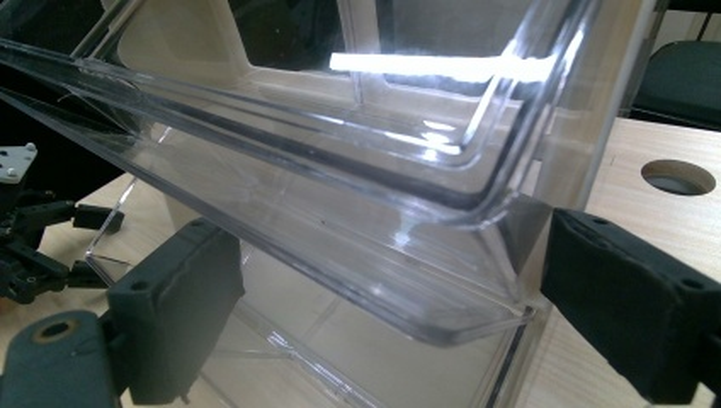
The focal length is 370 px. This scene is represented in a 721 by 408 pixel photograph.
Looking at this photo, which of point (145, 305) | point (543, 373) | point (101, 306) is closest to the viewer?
point (145, 305)

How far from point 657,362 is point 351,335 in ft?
0.70

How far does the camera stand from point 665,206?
300 millimetres

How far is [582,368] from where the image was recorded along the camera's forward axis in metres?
0.22

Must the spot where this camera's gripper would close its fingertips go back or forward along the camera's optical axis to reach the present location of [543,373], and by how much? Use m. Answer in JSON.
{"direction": "forward", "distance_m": 0.108}

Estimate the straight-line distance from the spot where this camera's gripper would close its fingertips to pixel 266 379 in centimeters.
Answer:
18.8

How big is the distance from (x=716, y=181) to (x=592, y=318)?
0.34 meters

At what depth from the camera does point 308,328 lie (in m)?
0.27

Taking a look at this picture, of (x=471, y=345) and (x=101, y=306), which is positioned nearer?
(x=471, y=345)

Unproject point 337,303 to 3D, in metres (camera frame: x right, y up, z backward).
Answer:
(-0.017, -0.076, -0.280)

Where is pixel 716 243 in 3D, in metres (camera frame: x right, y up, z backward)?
(0.259, -0.029, -0.267)

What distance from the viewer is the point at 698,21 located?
1140 millimetres

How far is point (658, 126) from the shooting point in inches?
15.05

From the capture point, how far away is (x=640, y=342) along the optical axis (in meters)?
0.07

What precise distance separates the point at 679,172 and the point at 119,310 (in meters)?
0.44

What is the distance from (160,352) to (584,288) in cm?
8.7

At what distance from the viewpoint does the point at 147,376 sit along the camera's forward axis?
6.7cm

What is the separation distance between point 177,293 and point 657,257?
0.297ft

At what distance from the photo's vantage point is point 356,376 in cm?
23.7

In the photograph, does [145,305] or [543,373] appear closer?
[145,305]

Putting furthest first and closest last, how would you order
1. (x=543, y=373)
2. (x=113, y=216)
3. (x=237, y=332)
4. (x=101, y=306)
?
(x=113, y=216), (x=101, y=306), (x=237, y=332), (x=543, y=373)

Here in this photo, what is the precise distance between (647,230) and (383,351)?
0.23 metres

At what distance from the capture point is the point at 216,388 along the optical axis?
24.9 cm

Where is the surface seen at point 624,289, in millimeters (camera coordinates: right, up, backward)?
(51, -17, -71)

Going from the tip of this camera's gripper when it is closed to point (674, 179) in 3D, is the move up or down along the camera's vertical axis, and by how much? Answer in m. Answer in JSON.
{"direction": "up", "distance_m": 0.029}

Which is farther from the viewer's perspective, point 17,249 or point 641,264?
point 17,249

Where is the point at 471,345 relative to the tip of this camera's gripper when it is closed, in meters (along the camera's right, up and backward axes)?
(0.064, -0.086, -0.126)
